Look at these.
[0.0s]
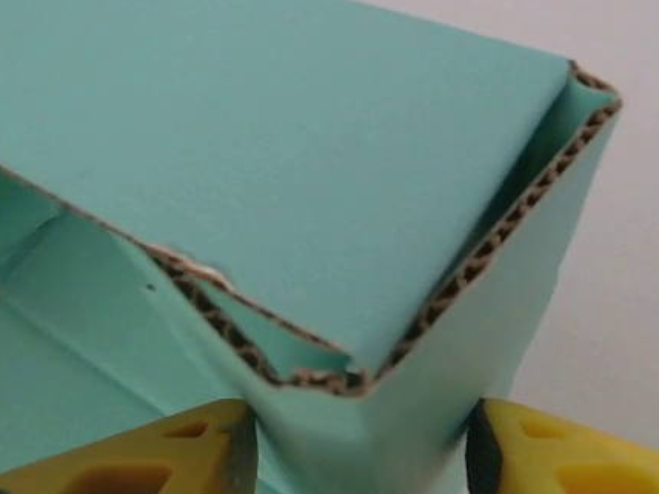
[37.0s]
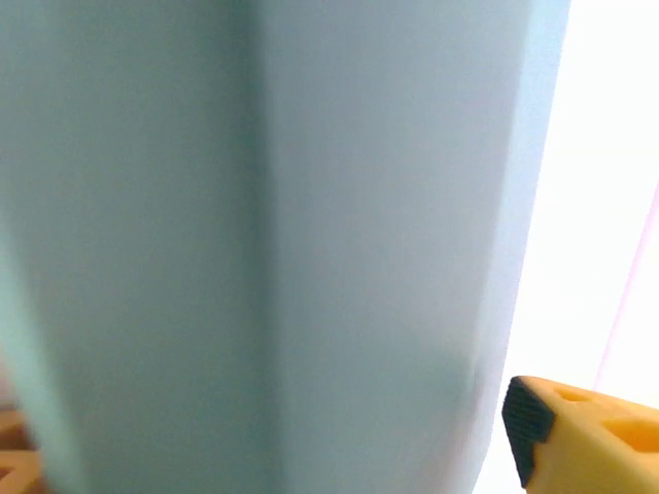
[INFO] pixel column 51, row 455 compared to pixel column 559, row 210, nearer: Pixel column 51, row 455
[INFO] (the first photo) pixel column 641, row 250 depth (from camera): 135mm
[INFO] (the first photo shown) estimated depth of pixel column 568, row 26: 152mm
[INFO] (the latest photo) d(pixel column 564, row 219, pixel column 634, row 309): 235mm
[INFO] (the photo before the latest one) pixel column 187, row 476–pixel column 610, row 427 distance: 98mm
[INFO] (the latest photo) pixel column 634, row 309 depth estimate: 391mm
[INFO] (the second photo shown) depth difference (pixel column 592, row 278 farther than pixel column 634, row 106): 57mm
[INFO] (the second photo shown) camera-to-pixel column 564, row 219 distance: 237mm
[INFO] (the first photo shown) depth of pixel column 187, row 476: 71mm
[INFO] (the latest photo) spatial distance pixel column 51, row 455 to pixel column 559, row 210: 245mm
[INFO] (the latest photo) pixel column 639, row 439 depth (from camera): 69mm
